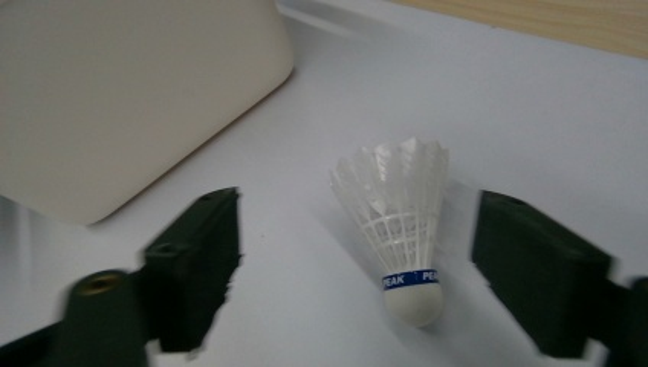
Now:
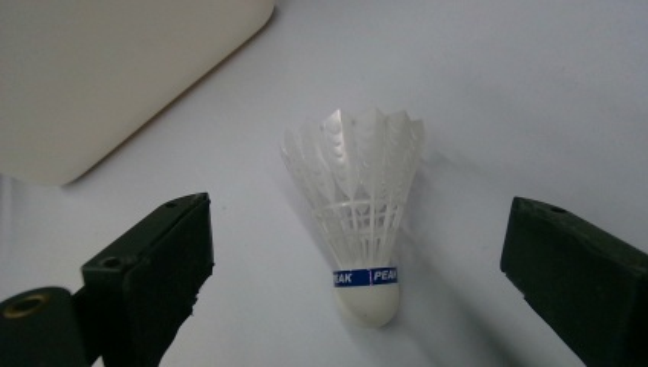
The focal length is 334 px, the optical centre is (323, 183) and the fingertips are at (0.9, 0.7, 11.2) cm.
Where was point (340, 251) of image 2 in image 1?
[389, 259]
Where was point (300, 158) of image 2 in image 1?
[354, 180]
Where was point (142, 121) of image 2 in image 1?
[174, 162]
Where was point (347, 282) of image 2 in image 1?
[400, 283]
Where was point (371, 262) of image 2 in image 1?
[418, 266]
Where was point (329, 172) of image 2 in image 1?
[380, 190]
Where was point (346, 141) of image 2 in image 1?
[394, 164]
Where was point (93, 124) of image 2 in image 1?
[132, 164]
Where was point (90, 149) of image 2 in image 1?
[125, 187]
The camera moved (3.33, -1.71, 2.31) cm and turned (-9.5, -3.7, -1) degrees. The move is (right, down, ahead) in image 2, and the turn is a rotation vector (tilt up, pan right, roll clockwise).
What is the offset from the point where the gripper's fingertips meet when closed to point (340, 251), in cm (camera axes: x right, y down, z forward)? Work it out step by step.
In image 1: (389, 259)
Lens distortion: small
Corrected for the turn = (389, 259) rotated by (9.5, 3.7, 1) degrees = (409, 204)
Disparity in x = 409 - 340 = 69 px
Pixels from centre = 409 - 323 = 86 px
Depth = (focal length × move right - pixels from centre × move ahead) / disparity = (334 × 3.33 - 86 × 2.31) / 69 = (1112.22 - 198.66) / 69 = 913.56 / 69 = 13.2 cm
Right of the camera = (x - centre x) × depth / focal length = (340 - 323) × 13.2 / 334 = 0.7 cm
Down from the camera = (y - centre y) × depth / focal length = (251 - 183) × 13.2 / 334 = 2.7 cm
Offset = (right, down, depth) - fingertips = (0.7, 2.7, 13.2) - (0.9, 0.7, 11.2) = (-0.2, 2.0, 2.0) cm
Between the fingers? no
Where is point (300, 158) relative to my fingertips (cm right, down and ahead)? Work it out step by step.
In image 1: (354, 180)
Lens distortion: small
Corrected for the turn = (354, 180) rotated by (9.5, 3.7, 1) degrees = (377, 124)
Disparity in x = 377 - 300 = 77 px
Pixels from centre = 377 - 323 = 54 px
Depth = (focal length × move right - pixels from centre × move ahead) / disparity = (334 × 3.33 - 54 × 2.31) / 77 = (1112.22 - 124.74) / 77 = 987.48 / 77 = 12.8 cm
Right of the camera = (x - centre x) × depth / focal length = (300 - 323) × 12.8 / 334 = -0.9 cm
Down from the camera = (y - centre y) × depth / focal length = (158 - 183) × 12.8 / 334 = -1.0 cm
Offset = (right, down, depth) - fingertips = (-0.9, -1.0, 12.8) - (0.9, 0.7, 11.2) = (-1.8, -1.7, 1.6) cm
Between the fingers? no
